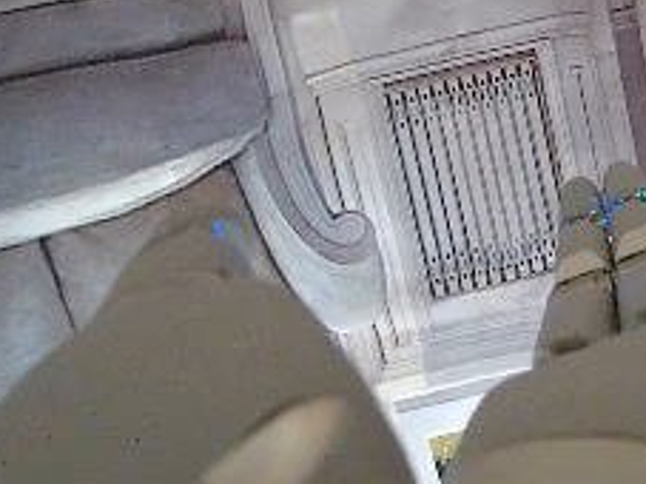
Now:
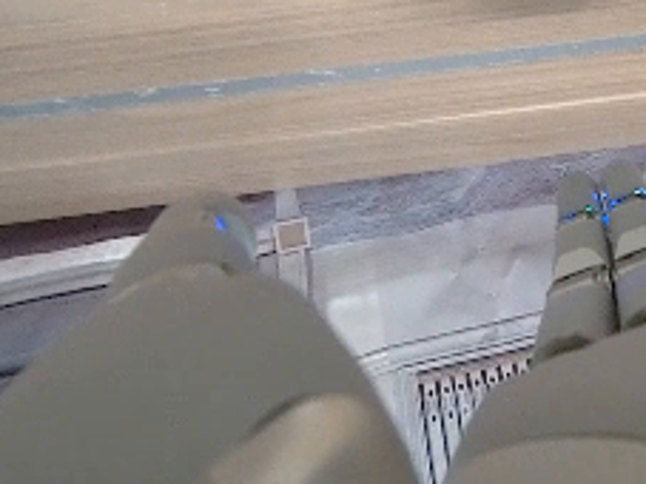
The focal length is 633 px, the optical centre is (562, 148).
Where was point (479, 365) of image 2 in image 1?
[440, 77]
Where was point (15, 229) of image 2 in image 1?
out of view
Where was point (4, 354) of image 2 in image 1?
out of view
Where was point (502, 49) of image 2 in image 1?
out of view
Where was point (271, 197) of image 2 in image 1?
out of view
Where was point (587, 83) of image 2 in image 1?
out of view
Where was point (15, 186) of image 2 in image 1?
out of view
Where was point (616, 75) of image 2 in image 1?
out of view
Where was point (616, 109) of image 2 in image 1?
out of view
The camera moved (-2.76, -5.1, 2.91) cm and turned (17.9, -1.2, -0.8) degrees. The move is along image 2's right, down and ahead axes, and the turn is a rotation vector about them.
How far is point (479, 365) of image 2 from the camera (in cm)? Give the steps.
In image 1: (440, 77)
Lens distortion: small, but non-square pixels can throw off triangulation
Estimated depth ≈ 52.3 cm
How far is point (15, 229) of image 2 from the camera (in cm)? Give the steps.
In image 1: out of view, so can't triangulate
Estimated depth ≈ 50.3 cm
